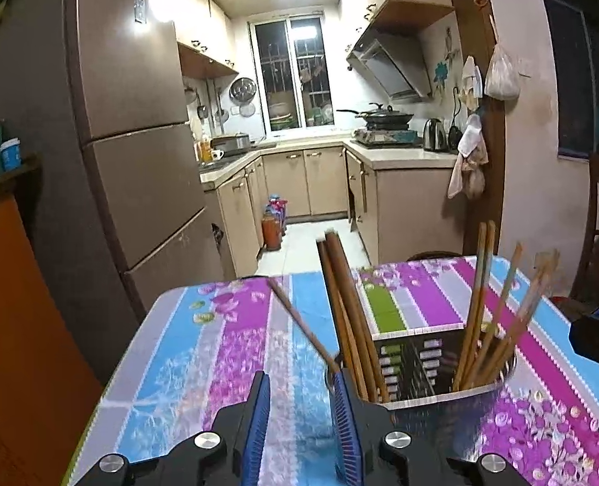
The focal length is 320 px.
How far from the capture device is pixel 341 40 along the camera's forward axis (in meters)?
2.970

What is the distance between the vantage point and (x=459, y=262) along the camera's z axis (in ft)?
2.096

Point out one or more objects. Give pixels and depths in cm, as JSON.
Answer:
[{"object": "perforated metal utensil holder", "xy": [437, 372], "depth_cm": 26.4}, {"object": "worktop", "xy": [208, 356], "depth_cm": 46.4}, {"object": "wooden chopsticks", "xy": [348, 315], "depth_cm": 24.3}]

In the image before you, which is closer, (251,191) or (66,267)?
(66,267)

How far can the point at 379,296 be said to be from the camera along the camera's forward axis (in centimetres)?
55.7

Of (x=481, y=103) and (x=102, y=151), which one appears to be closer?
(x=102, y=151)

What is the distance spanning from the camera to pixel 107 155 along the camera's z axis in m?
0.690

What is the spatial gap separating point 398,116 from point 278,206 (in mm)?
1358

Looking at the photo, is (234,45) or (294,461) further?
(234,45)

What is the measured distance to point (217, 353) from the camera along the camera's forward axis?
1.530 feet

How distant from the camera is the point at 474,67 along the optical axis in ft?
3.888

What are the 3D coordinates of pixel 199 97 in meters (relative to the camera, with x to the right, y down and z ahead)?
(-0.974, -1.489, 2.887)

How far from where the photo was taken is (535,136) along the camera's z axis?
117.7cm

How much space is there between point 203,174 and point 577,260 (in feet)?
7.833

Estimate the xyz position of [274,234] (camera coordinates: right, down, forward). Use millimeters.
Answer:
(-214, -77, 2738)

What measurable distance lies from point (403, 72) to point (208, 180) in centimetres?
147.2

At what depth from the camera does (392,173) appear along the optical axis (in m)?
1.573

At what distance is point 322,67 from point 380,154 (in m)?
2.041
